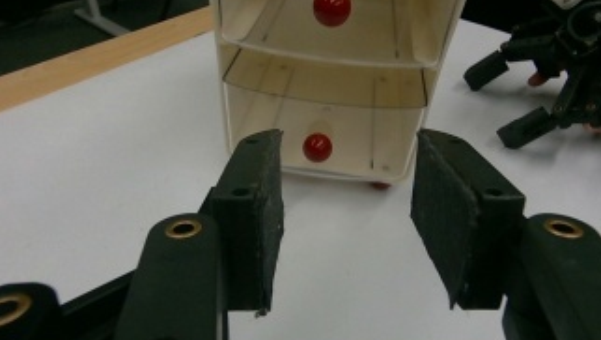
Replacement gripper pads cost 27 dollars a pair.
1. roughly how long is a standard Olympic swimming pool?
50 metres
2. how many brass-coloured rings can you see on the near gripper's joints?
Three
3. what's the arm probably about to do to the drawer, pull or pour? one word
Pull
4. What's the camera's distance to the red knob seen at <331, 6>?
Approx. 17.9 cm.
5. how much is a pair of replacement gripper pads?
A pair costs 27 dollars.
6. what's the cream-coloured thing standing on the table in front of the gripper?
It's a small plastic drawer unit.
